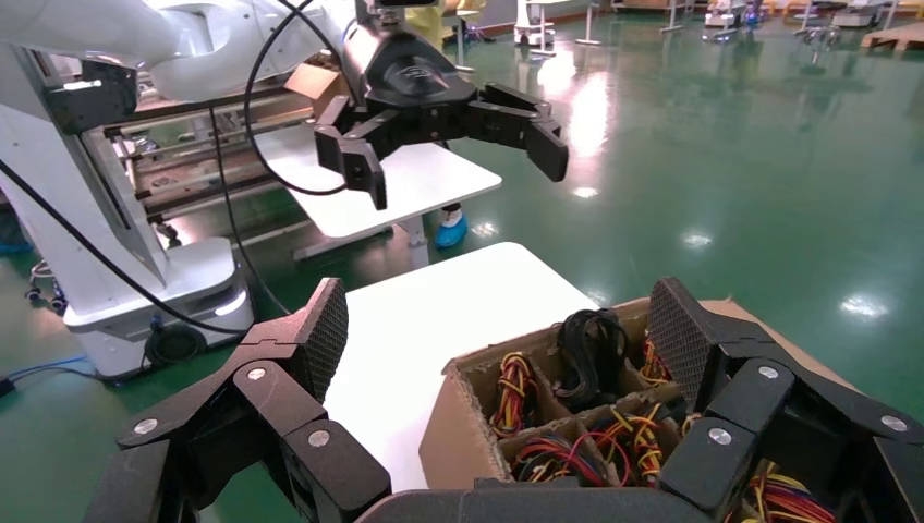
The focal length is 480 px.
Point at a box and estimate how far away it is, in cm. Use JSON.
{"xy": [463, 452], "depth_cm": 43.9}
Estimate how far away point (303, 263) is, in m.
2.316
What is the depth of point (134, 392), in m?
1.629
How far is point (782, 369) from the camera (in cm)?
9.9
